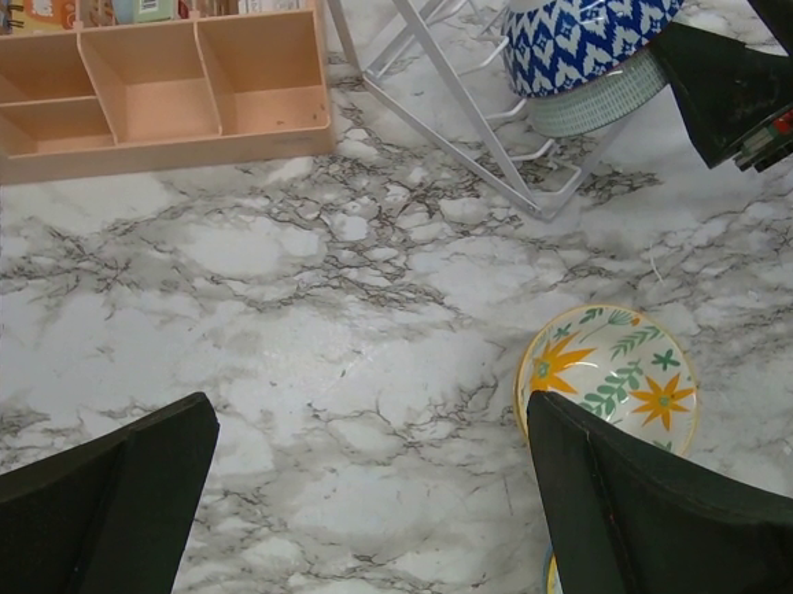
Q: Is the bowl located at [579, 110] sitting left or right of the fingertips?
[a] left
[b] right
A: b
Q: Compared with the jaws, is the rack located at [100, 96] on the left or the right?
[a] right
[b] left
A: b
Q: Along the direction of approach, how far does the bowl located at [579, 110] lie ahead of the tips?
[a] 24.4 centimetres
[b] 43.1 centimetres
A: a
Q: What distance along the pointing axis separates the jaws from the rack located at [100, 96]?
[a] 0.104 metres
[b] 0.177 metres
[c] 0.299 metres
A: c
